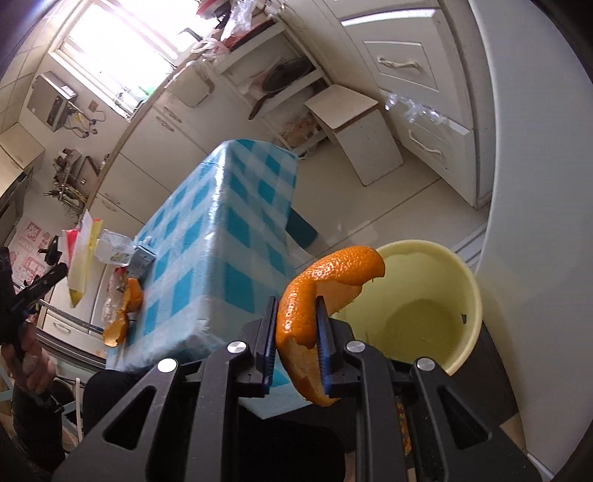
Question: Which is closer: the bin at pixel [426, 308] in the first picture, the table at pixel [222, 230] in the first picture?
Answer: The table.

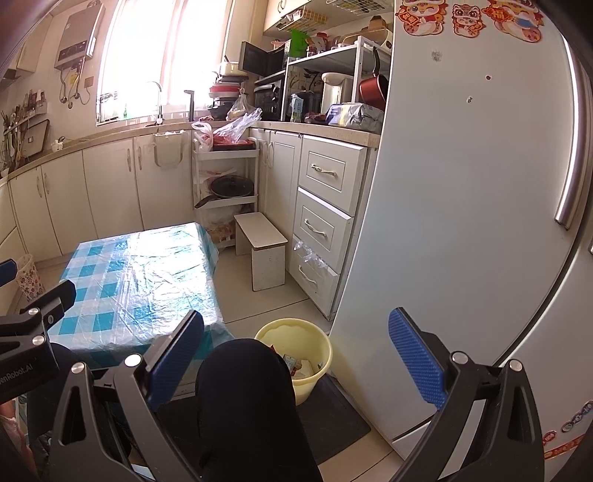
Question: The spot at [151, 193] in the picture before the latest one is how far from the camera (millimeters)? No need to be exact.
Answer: I'd estimate 1238mm.

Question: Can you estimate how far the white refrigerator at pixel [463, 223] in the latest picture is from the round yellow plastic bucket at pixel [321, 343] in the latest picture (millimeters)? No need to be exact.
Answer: 507mm

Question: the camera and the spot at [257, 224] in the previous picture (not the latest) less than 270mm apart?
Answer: nope

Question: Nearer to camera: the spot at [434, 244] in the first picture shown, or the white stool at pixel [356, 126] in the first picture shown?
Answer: The spot at [434, 244] in the first picture shown sits closer.

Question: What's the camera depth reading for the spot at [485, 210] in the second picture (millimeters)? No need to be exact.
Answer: Close to 241mm.

